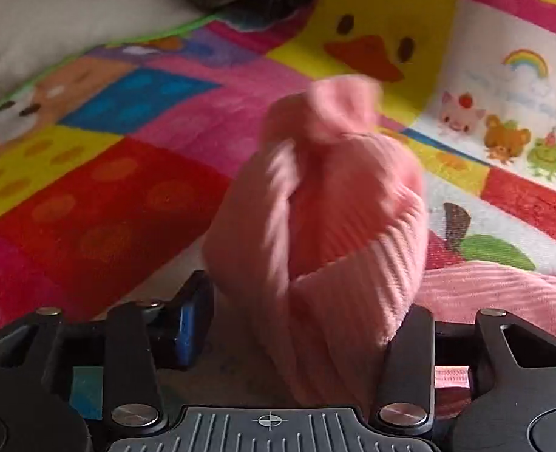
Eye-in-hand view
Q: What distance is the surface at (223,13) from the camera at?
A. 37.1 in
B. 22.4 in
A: B. 22.4 in
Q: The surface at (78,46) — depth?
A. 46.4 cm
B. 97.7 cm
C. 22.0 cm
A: A. 46.4 cm
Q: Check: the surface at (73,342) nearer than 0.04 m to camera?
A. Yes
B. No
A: B. No
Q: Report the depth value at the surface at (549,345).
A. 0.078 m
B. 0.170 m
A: A. 0.078 m
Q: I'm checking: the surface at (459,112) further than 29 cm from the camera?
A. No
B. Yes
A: B. Yes
